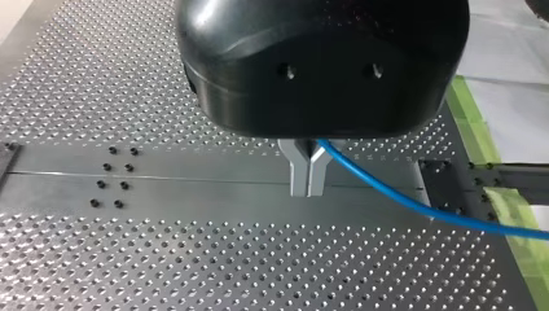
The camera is 44.1 cm above the table.
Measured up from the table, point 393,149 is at 0.0 cm.
